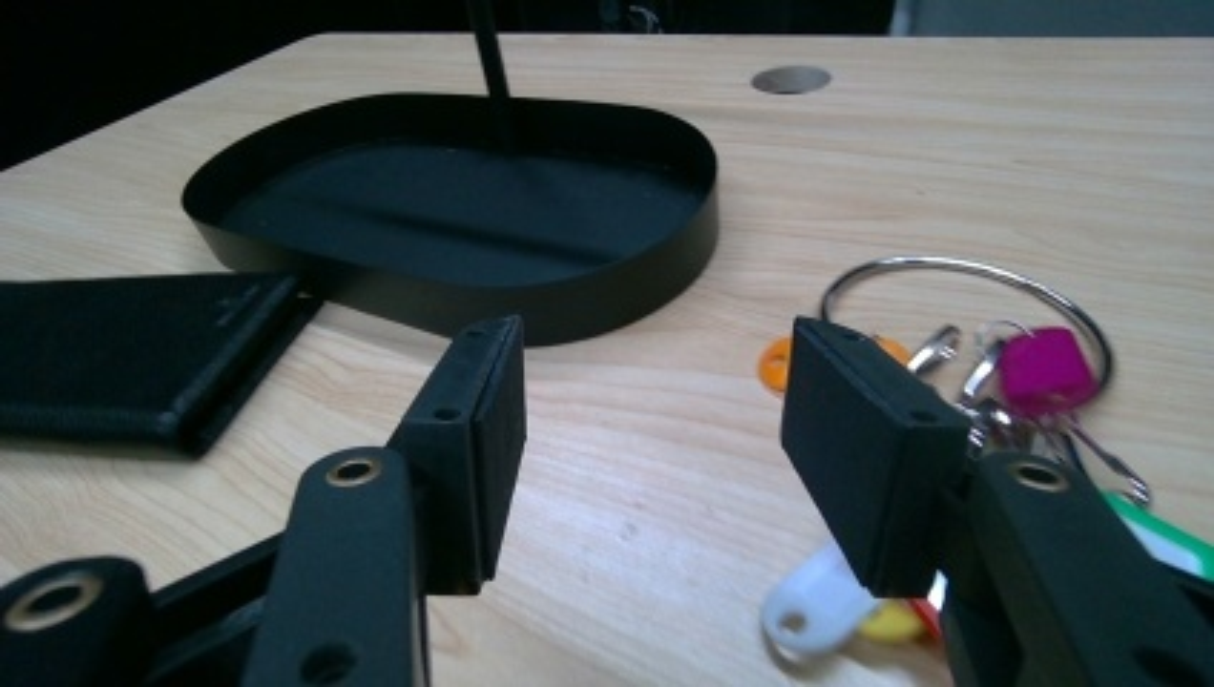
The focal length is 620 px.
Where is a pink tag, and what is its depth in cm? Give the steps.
Location: (1046, 379)
Edges: (1003, 393), (1080, 355)
Size in pixels = sqrt((1080 - 1003)^2 + (393 - 355)^2) = 86 px
Actual size ≈ 2.5 cm
Distance = focal length * actual size / size in pixels = 620 * 2.5 / 86 = 18.0 cm
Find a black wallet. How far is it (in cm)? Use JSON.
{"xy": [136, 353], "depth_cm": 24.6}
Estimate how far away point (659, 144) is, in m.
0.316
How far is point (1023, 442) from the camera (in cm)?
16.8
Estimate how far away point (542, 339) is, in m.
0.235
